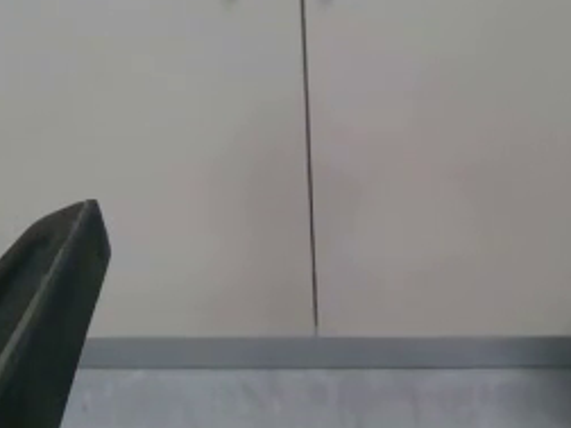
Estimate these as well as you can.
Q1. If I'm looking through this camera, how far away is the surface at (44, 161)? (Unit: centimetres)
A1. 75.6 centimetres

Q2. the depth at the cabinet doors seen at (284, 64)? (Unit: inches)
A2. 26.9 inches

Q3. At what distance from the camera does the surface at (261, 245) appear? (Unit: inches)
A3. 32.0 inches

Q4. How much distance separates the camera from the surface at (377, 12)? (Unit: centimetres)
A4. 64.7 centimetres

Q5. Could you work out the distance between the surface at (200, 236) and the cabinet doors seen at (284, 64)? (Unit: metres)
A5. 0.225 metres

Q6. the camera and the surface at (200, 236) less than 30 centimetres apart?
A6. no

